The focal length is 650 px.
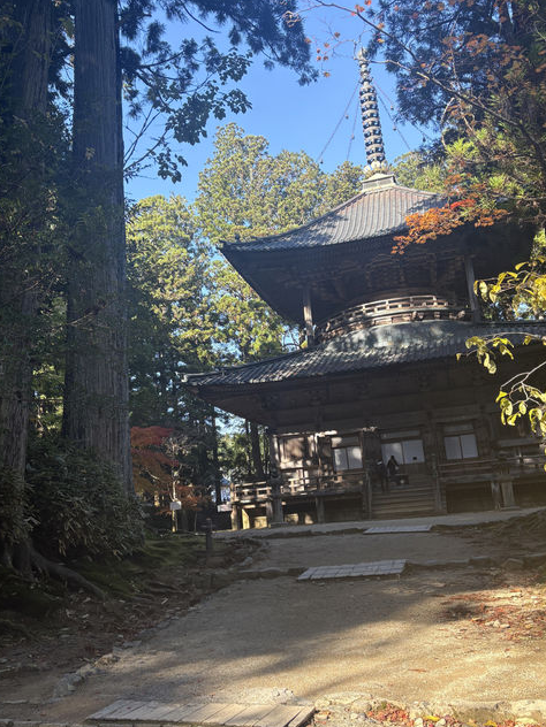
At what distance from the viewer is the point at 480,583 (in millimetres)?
8014

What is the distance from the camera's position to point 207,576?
9484 mm

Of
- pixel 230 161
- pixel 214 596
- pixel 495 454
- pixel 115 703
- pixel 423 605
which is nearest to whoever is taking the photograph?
pixel 115 703

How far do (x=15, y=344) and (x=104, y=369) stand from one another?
338cm

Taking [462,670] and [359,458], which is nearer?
[462,670]

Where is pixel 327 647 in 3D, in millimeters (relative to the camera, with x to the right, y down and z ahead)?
(491, 2556, 5922)

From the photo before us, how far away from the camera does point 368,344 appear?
20.2m

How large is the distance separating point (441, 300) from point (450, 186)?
10.7 metres

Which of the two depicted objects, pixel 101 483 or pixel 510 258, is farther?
pixel 510 258

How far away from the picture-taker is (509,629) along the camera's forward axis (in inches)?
229

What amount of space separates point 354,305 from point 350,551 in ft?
38.2

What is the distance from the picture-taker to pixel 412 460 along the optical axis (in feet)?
65.8

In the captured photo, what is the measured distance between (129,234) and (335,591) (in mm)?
19415

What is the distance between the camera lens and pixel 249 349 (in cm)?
3021

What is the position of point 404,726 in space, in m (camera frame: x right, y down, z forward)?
(0.78, 2.15, 3.90)

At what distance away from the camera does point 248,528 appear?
20604 mm

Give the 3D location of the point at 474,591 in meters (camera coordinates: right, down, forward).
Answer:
(2.33, 2.65, 7.65)

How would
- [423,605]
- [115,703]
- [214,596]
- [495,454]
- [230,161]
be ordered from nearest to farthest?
[115,703] → [423,605] → [214,596] → [495,454] → [230,161]

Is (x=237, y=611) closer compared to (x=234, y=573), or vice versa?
(x=237, y=611)

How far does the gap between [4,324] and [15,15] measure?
5.84 m

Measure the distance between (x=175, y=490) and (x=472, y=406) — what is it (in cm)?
1124

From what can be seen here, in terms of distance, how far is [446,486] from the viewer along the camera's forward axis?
1822 cm

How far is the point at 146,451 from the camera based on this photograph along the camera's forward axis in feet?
69.2
